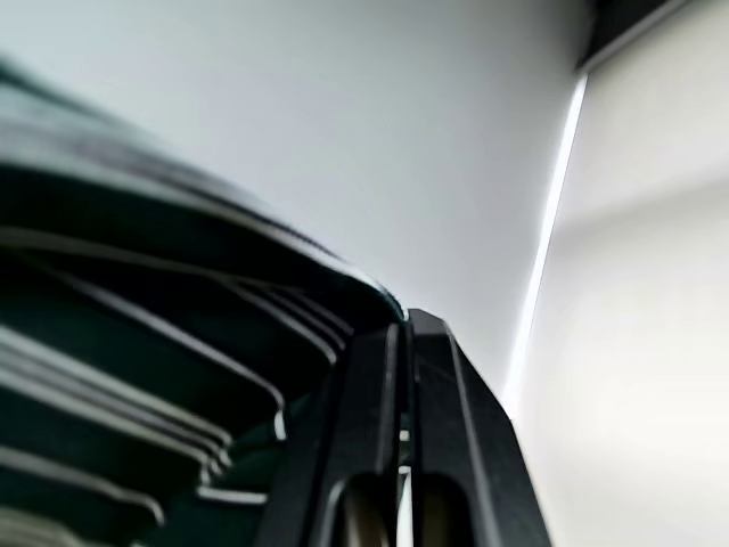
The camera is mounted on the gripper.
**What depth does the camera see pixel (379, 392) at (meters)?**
Looks like 0.064 m.

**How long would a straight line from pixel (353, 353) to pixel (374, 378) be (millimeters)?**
I get 8 mm.

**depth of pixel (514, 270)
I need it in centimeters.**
Close to 92.7 cm.

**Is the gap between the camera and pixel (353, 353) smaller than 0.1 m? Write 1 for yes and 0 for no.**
1

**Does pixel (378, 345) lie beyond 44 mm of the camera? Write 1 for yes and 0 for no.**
1

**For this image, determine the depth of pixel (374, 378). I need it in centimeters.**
It's about 6.6 cm away.

